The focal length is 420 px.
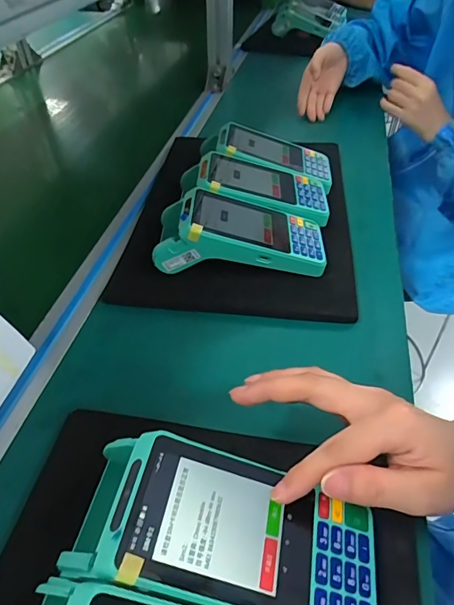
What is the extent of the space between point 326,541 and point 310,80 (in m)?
0.658

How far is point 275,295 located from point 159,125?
0.623 meters

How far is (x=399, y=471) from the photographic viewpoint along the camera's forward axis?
23.1 centimetres

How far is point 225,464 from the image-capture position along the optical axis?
0.834 ft

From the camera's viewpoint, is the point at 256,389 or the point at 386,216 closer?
the point at 256,389

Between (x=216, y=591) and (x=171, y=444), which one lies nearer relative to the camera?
(x=216, y=591)

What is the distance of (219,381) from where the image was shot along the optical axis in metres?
0.348

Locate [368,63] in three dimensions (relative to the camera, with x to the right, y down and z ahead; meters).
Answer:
(0.239, -0.405, 0.694)

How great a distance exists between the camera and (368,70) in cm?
69.5

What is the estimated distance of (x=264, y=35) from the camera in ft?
2.963

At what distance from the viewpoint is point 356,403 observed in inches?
9.91

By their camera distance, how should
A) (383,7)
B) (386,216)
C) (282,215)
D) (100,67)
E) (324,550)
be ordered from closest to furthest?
(324,550) < (282,215) < (386,216) < (383,7) < (100,67)

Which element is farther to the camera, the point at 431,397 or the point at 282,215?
the point at 431,397

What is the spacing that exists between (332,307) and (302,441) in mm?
137

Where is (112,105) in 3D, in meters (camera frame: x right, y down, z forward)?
(-0.383, -0.660, 1.394)

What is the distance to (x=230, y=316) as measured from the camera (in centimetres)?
40.6

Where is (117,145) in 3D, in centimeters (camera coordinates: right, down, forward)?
(-24.8, -35.5, 94.6)

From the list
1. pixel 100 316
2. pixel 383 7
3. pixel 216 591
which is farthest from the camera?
pixel 383 7

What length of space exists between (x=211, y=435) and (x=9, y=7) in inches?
17.05

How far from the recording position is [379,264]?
456 mm

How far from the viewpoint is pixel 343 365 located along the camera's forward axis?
363mm

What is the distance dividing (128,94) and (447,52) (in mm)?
1015

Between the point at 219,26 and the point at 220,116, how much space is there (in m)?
0.154
